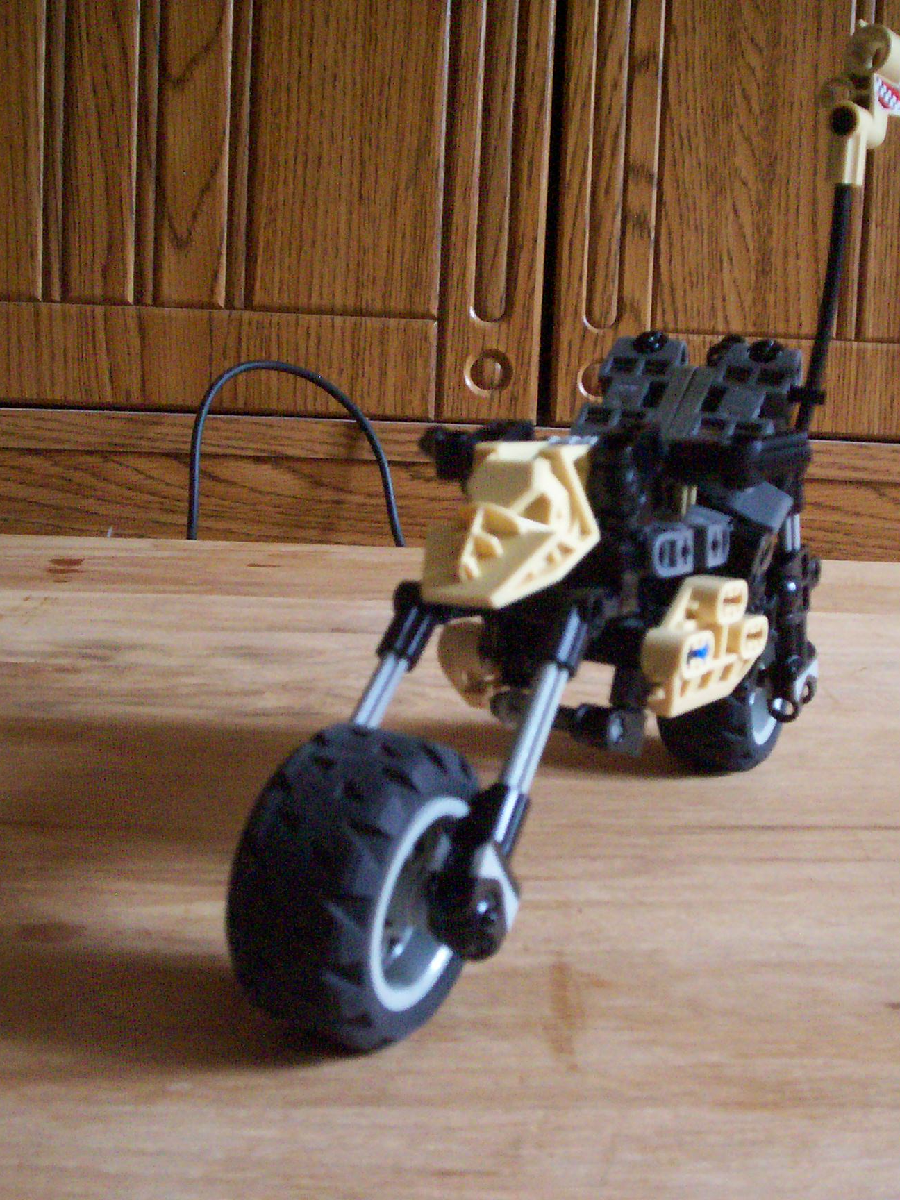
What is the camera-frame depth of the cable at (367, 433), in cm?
97.0
